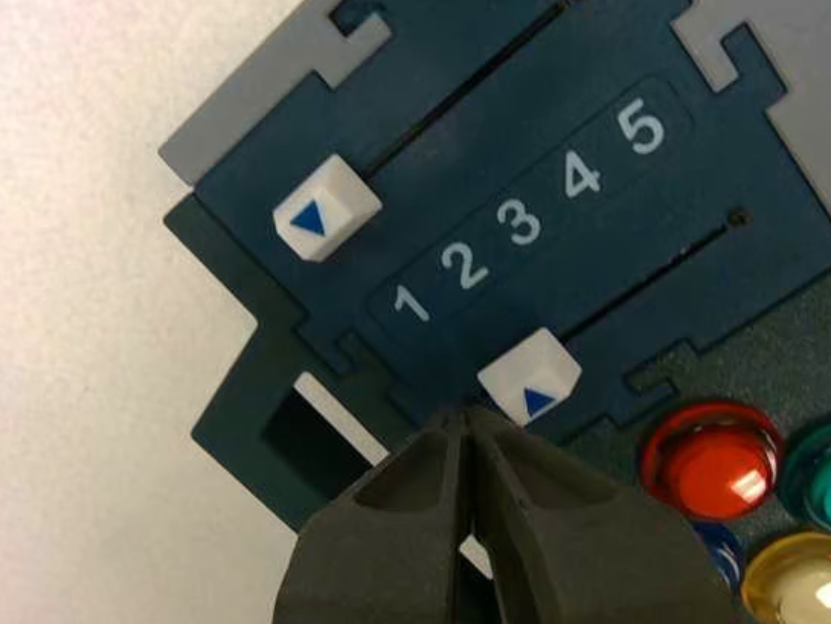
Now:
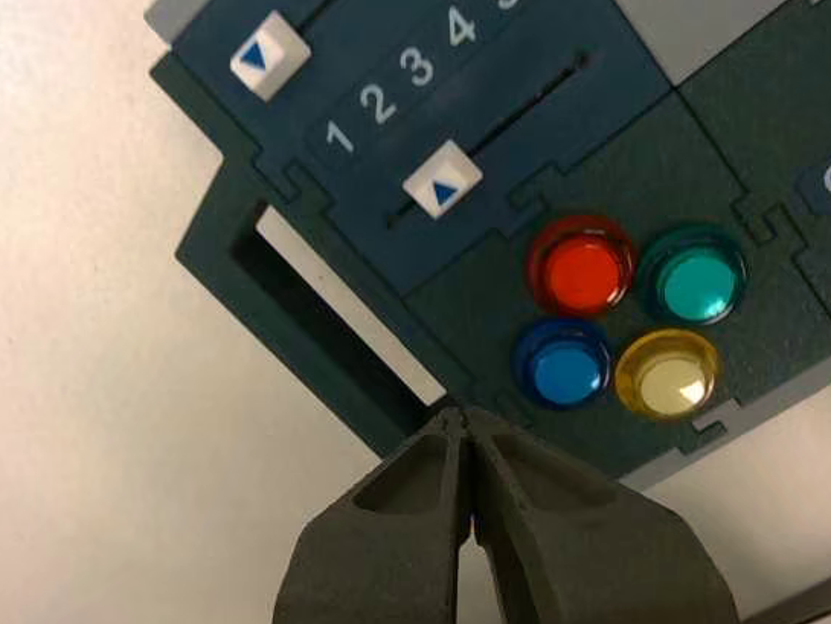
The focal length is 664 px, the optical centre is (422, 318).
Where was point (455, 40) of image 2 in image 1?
[572, 191]
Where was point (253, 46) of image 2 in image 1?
[310, 205]
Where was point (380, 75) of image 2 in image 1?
[470, 231]
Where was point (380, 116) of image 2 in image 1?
[467, 280]
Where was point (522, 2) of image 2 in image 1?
[665, 146]
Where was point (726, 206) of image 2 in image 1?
out of view
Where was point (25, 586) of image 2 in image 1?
out of view
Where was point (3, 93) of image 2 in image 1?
out of view
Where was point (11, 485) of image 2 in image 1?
out of view
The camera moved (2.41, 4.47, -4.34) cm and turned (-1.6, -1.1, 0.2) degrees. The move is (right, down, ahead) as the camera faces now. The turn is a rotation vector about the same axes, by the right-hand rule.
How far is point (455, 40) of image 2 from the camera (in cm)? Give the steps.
Same point in image 1: (572, 191)
Lens distortion: small
Corrected for the turn = (572, 191) rotated by (1.6, 1.1, -0.2) degrees = (586, 170)
Shift in x = 586 − 455 = 131 px
Pixels from centre = 586 − 422 = 164 px
Depth = (focal length × move right − pixels from centre × move ahead) / shift = (664 × 2.41 − 164 × (-4.34)) / 131 = (1600.24 − (-711.76)) / 131 = 2312 / 131 = 17.6 cm
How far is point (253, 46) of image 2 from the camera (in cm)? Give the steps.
Same point in image 1: (310, 205)
Lens distortion: small
Corrected for the turn = (310, 205) rotated by (1.6, 1.1, -0.2) degrees = (322, 187)
Shift in y = 187 − 46 = 141 px
Pixels from centre = 187 − 318 = -131 px
Depth = (focal length × move down − pixels from centre × move ahead) / shift = (664 × 4.47 − (-131) × (-4.34)) / 141 = (2968.08 − 568.54) / 141 = 2399.54 / 141 = 17.0 cm
